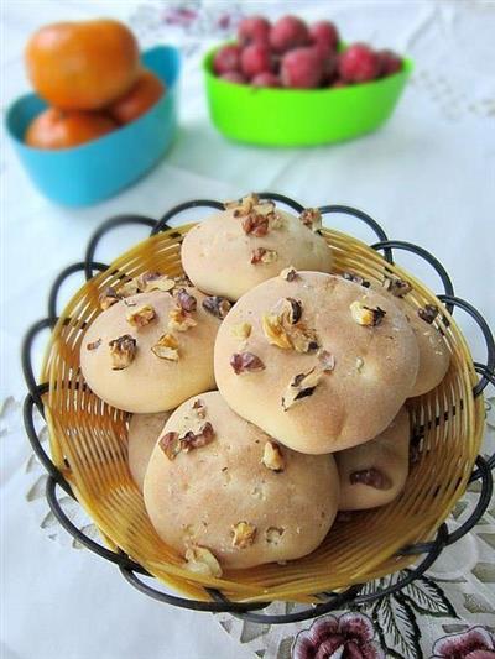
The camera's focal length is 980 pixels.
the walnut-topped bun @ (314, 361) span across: 9.2cm
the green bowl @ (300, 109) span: 12.9cm
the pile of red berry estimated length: 12.9cm
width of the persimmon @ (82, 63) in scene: 7.3cm
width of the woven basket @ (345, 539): 20.7cm
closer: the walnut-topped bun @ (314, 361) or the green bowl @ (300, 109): the walnut-topped bun
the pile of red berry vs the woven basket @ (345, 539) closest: the woven basket
